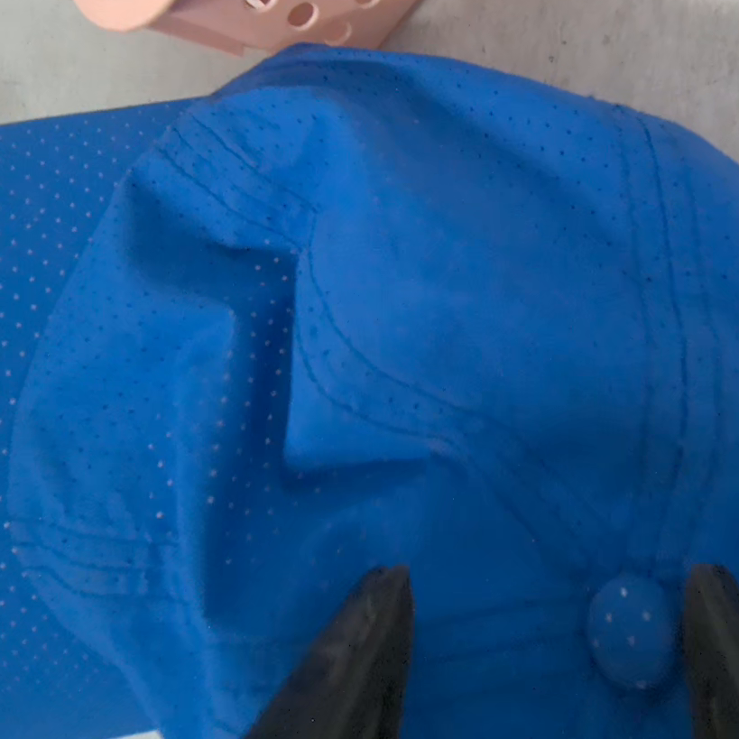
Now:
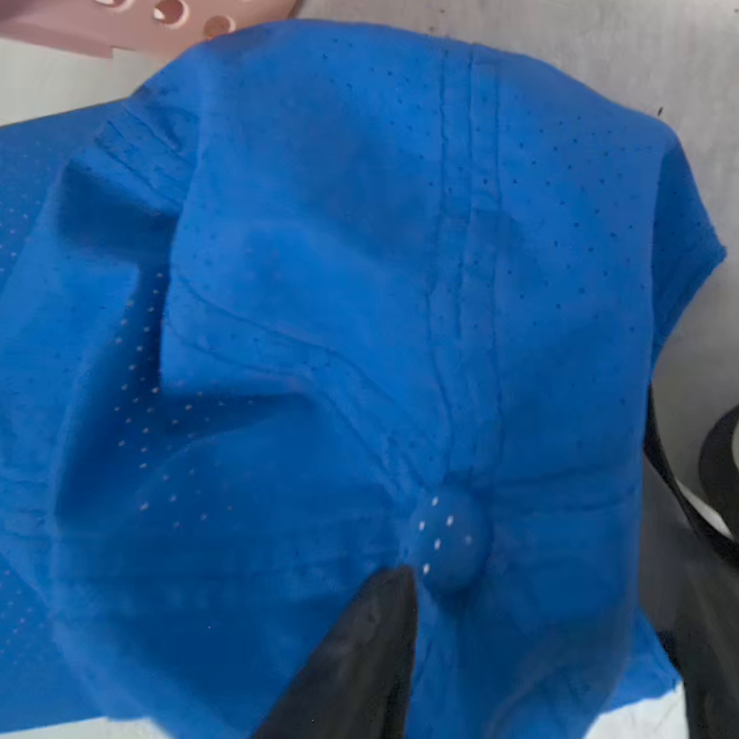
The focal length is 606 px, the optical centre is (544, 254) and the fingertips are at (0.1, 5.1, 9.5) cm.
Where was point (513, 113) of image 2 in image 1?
[711, 202]
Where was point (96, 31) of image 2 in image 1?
[238, 29]
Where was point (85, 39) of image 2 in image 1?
[225, 36]
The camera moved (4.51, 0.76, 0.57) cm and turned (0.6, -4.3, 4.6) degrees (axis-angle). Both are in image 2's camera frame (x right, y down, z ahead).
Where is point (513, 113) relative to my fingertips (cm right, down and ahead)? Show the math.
In image 1: (711, 202)
Lens distortion: small
Corrected for the turn = (711, 202) rotated by (-0.6, 4.3, -4.6) degrees = (756, 192)
Parallax in x = 756 − 513 = 243 px
Pixels from centre = 756 − 544 = 212 px
Depth = (focal length × move right − pixels from centre × move ahead) / parallax = (606 × 4.51 − 212 × 0.57) / 243 = (2733.06 − 120.84) / 243 = 2612.22 / 243 = 10.7 cm
Right of the camera ≈ -0.5 cm
Down from the camera ≈ -2.3 cm
Offset = (right, down, depth) − fingertips = (-0.5, -2.3, 10.7) − (0.1, 5.1, 9.5) = (-0.6, -7.4, 1.2) cm
Would the fingertips close on that exact spot? no
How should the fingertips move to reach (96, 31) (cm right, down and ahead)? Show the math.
In image 1: (238, 29)
Lens distortion: small
Corrected for the turn = (238, 29) rotated by (-0.6, 4.3, -4.6) degrees = (278, 66)
Parallax in x = 278 − 96 = 182 px
Pixels from centre = 278 − 544 = -266 px
Depth = (focal length × move right − pixels from centre × move ahead) / parallax = (606 × 4.51 − (-266) × 0.57) / 182 = (2733.06 − (-151.62)) / 182 = 2884.68 / 182 = 15.8 cm
Right of the camera ≈ -11.7 cm
Down from the camera ≈ -5.4 cm
Offset = (right, down, depth) − fingertips = (-11.7, -5.4, 15.8) − (0.1, 5.1, 9.5) = (-11.8, -10.5, 6.3) cm
Would the fingertips close on that exact spot? no
